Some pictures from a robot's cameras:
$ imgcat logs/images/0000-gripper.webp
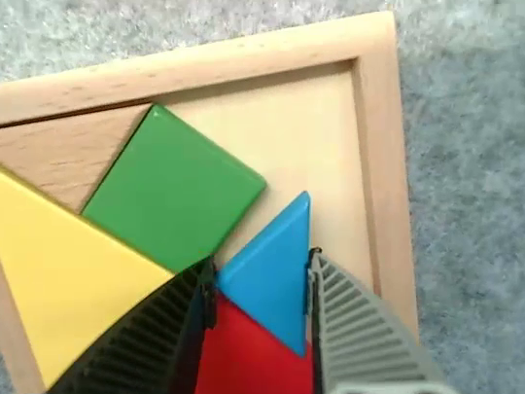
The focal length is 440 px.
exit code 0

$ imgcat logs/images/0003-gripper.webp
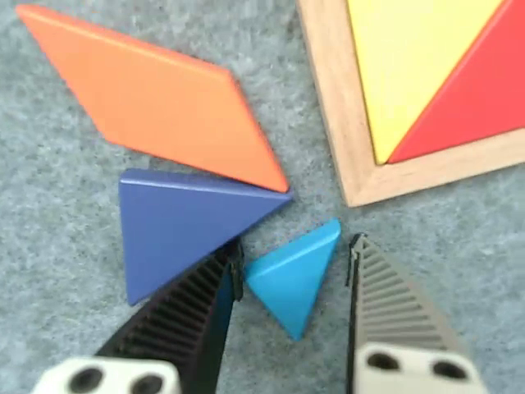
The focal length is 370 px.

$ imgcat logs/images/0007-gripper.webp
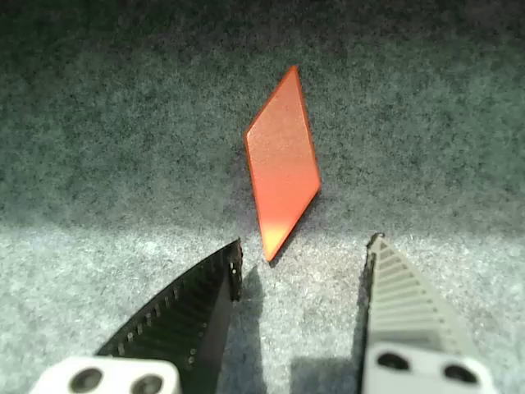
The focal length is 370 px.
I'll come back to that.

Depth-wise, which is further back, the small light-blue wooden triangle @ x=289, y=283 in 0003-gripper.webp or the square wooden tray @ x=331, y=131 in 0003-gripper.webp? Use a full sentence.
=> Ranking the small light-blue wooden triangle @ x=289, y=283 in 0003-gripper.webp and the square wooden tray @ x=331, y=131 in 0003-gripper.webp by depth, the farther comes out as the small light-blue wooden triangle.
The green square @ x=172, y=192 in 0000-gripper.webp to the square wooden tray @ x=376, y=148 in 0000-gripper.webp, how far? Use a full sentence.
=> The segment joining the green square @ x=172, y=192 in 0000-gripper.webp and the square wooden tray @ x=376, y=148 in 0000-gripper.webp has a length of 5.5 cm.
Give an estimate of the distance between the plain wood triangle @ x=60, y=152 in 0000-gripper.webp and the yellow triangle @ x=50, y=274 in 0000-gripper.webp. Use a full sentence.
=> Between the plain wood triangle @ x=60, y=152 in 0000-gripper.webp and the yellow triangle @ x=50, y=274 in 0000-gripper.webp, the distance is 3.4 cm.
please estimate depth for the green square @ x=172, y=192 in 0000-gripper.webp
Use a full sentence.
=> The range from the camera to the green square @ x=172, y=192 in 0000-gripper.webp is 11.4 cm.
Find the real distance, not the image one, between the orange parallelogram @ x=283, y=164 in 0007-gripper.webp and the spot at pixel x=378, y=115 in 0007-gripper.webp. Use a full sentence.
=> Measured in 3D, the distance from the orange parallelogram @ x=283, y=164 in 0007-gripper.webp to the spot at pixel x=378, y=115 in 0007-gripper.webp is 4.5 cm.
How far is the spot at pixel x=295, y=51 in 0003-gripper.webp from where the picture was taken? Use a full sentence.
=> The image puts the spot at pixel x=295, y=51 in 0003-gripper.webp at a depth of 9.3 cm.
